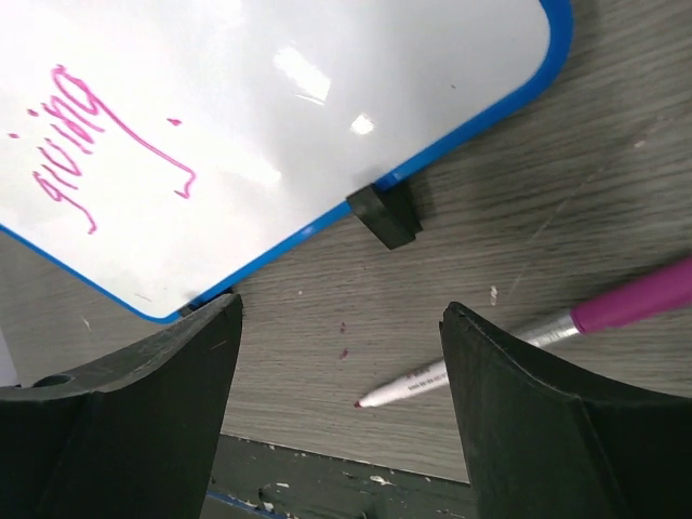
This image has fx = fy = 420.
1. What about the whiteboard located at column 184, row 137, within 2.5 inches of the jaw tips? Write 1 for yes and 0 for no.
0
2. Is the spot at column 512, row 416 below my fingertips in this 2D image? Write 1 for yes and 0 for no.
1
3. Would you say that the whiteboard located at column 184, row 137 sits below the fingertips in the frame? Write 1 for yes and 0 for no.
0
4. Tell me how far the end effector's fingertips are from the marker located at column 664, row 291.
about 110 millimetres
